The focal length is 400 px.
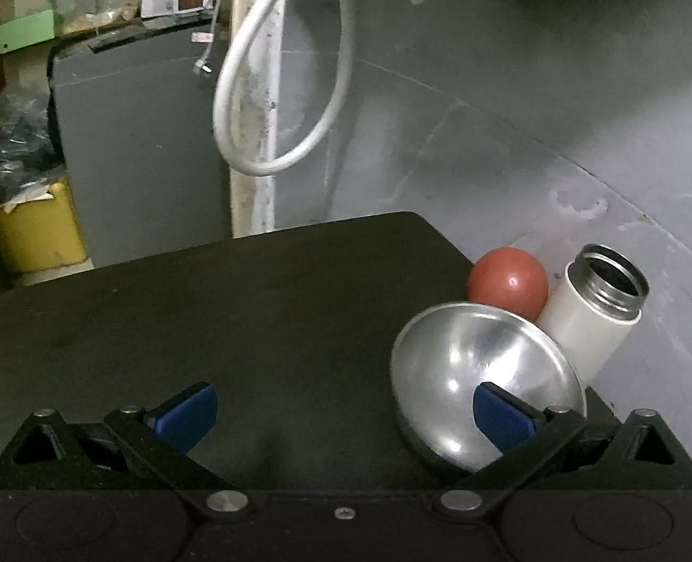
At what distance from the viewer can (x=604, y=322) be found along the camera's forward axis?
8.40 inches

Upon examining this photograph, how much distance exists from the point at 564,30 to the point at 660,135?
4.33 inches

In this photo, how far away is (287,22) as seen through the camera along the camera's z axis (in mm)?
461

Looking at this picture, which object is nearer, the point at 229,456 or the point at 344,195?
the point at 229,456

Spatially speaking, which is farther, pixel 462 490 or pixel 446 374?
pixel 446 374

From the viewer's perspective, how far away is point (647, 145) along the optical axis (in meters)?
0.202

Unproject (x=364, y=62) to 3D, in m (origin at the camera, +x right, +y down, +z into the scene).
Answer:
(0.025, -0.291, 0.473)

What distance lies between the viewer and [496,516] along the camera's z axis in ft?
0.172

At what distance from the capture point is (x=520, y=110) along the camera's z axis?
0.293 m

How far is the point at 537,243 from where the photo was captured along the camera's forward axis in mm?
315

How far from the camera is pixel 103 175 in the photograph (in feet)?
2.613

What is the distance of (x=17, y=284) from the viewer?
1.176 meters

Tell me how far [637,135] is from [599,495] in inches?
10.31

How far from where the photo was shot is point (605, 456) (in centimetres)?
6.3

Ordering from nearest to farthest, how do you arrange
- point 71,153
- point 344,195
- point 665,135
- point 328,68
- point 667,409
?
point 665,135 < point 667,409 < point 328,68 < point 344,195 < point 71,153

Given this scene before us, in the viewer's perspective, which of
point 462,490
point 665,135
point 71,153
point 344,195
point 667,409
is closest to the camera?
point 462,490

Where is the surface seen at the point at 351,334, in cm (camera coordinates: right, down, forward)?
(0.4, 4.0, 29.7)

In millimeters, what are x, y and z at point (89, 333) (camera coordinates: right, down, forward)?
(-198, 40, 259)

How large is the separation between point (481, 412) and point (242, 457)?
0.146 metres

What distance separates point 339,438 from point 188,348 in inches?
4.85

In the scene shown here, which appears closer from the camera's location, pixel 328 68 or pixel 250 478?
pixel 250 478

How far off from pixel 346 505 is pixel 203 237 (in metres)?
1.081

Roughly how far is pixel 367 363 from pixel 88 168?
2.796ft
